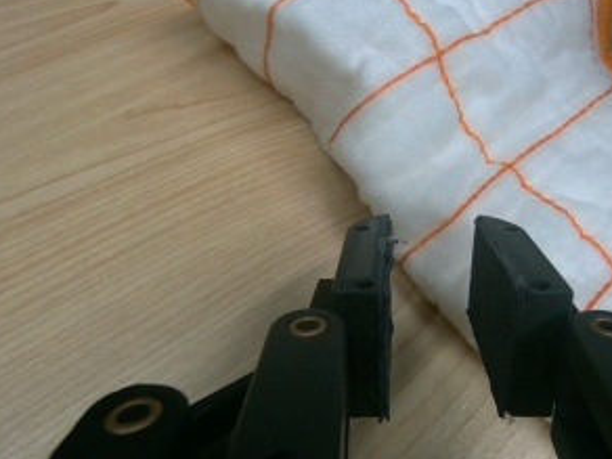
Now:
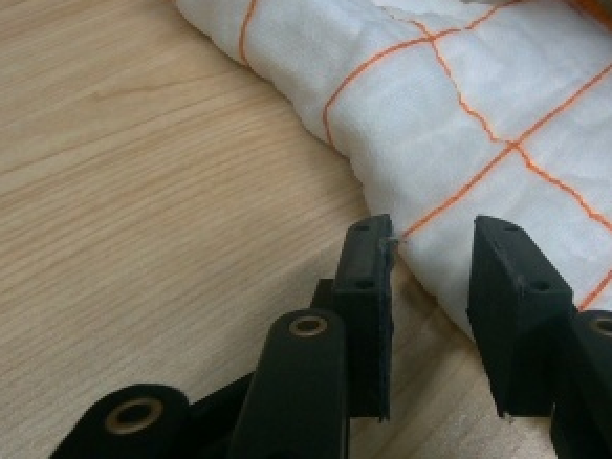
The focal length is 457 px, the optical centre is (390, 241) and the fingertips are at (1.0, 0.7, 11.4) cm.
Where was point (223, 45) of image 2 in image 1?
[249, 61]
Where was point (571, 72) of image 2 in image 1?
[560, 105]
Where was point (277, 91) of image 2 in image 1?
[297, 109]
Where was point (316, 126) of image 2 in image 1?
[331, 143]
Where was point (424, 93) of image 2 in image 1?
[429, 112]
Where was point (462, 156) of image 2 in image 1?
[458, 176]
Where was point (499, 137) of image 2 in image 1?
[495, 159]
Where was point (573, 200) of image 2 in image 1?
[566, 220]
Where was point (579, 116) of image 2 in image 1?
[568, 144]
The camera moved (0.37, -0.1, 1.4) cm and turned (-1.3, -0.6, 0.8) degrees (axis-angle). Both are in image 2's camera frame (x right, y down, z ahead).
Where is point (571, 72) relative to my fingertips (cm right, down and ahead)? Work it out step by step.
Match in image 1: (560, 105)
Lens distortion: small, but the parallax is too slight for a reliable depth
Estimated depth ~ 15.7 cm
Right of the camera = (x - centre x) * depth / focal length = (571 - 390) * 15.7 / 457 = 6.2 cm
Down from the camera = (y - centre y) * depth / focal length = (72 - 241) * 15.7 / 457 = -5.8 cm
Offset = (right, down, depth) - fingertips = (6.2, -5.8, 15.7) - (1.0, 0.7, 11.4) = (5.2, -6.5, 4.3) cm
Is that point where the fingertips would close? no
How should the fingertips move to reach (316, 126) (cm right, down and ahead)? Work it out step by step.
Match in image 1: (331, 143)
Lens distortion: small
Corrected for the turn = (331, 143) rotated by (1.3, 0.6, -0.8) degrees = (334, 133)
Parallax in x = 334 - 316 = 18 px
Pixels from centre = 334 - 390 = -56 px
Depth = (focal length * move right - pixels from centre * move ahead) / parallax = (457 * 0.37 - (-56) * 1.4) / 18 = (169.09 - (-78.4)) / 18 = 247.49 / 18 = 13.7 cm
Right of the camera = (x - centre x) * depth / focal length = (316 - 390) * 13.7 / 457 = -2.2 cm
Down from the camera = (y - centre y) * depth / focal length = (126 - 241) * 13.7 / 457 = -3.4 cm
Offset = (right, down, depth) - fingertips = (-2.2, -3.4, 13.7) - (1.0, 0.7, 11.4) = (-3.2, -4.1, 2.3) cm
Is that point where the fingertips would close? no
